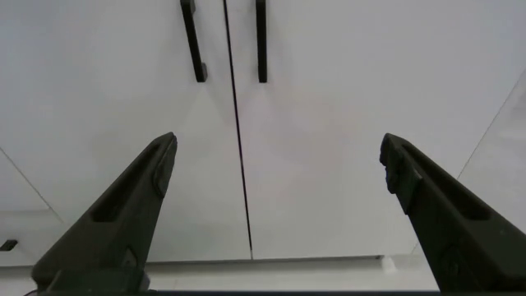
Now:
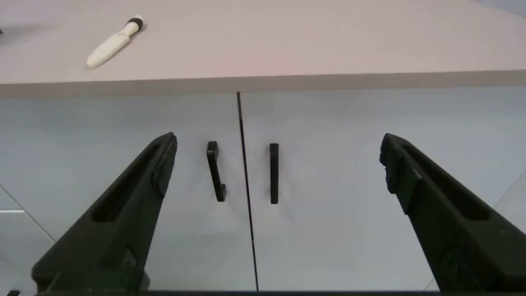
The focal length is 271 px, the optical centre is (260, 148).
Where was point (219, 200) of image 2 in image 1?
[198, 80]
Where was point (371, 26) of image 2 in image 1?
out of view
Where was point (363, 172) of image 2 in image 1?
[370, 33]
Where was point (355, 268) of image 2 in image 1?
[361, 197]
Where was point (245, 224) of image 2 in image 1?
[232, 127]
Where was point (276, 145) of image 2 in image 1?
out of view
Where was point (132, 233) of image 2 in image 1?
on the gripper
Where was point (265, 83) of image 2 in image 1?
out of view
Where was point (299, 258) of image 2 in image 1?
[297, 184]
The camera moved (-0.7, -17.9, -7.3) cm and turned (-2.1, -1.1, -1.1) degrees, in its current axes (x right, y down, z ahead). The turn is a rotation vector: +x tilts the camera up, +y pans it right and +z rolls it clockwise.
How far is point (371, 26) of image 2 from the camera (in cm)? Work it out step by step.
Match in image 1: out of view, so can't triangulate
Depth by eye ≈ 35.1 cm
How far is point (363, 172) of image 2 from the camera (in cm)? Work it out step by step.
Match in image 1: (370, 33)
Lens distortion: small
Corrected for the turn = (370, 33) rotated by (2.1, 1.1, 1.1) degrees = (380, 22)
Disparity in y = 22 − 172 = -150 px
Pixels from centre = 22 − 148 = -126 px
Depth = (focal length × move down − pixels from centre × move ahead) / disparity = (271 × (-17.9) − (-126) × (-7.3)) / (-150) = (-4850.9 − 919.8) / (-150) = -5770.7 / (-150) = 38.5 cm
